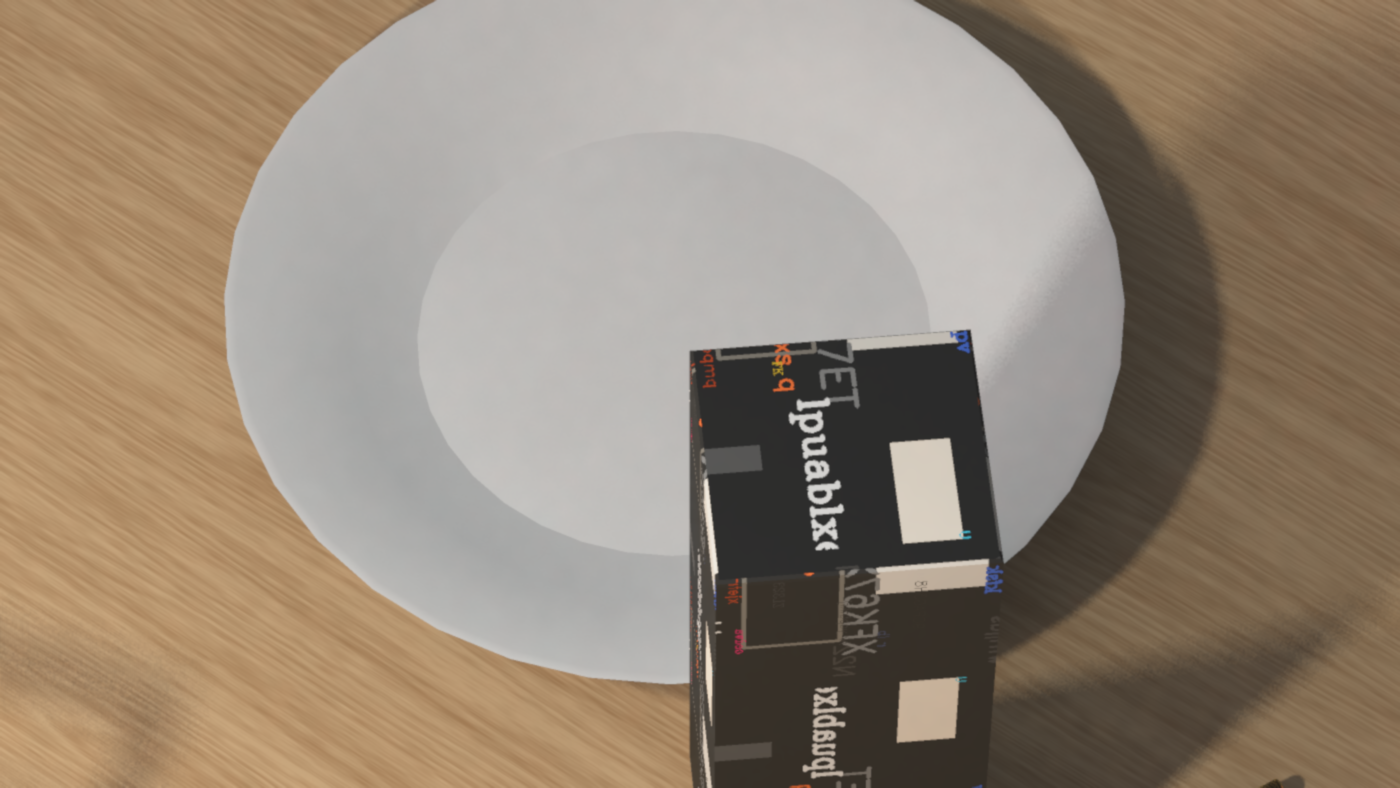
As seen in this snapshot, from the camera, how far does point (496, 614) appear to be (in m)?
1.75

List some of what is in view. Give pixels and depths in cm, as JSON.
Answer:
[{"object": "plate", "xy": [615, 234], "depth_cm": 183.8}]

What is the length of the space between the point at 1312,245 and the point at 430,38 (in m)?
0.27

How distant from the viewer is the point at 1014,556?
1.78m

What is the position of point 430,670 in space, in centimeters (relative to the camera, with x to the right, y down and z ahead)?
(-7.5, 7.7, 176.0)

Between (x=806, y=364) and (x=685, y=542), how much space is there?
212 millimetres

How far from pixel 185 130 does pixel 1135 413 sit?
0.970 feet

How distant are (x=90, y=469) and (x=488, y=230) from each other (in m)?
0.14

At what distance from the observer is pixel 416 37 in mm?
1855

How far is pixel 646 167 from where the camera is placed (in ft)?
6.08

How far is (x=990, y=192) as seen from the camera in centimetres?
183.5

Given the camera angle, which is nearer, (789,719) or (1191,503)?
(789,719)

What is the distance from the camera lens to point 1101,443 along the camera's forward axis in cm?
180.3

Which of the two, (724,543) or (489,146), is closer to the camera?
(724,543)

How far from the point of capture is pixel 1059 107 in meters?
1.87

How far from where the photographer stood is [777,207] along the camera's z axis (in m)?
1.84

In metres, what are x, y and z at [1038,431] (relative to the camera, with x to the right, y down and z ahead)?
(0.096, 0.011, 1.784)
